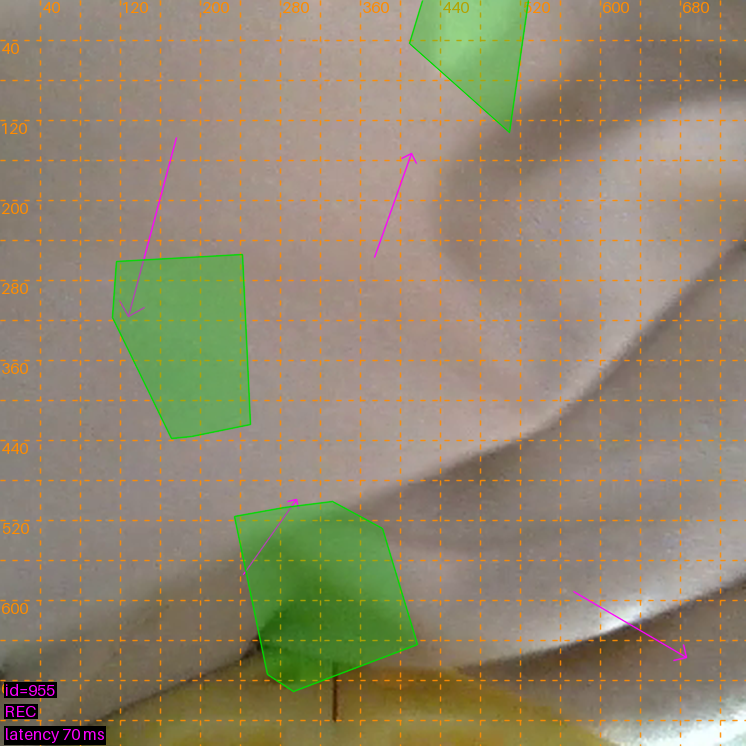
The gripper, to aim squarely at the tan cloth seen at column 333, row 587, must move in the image up.
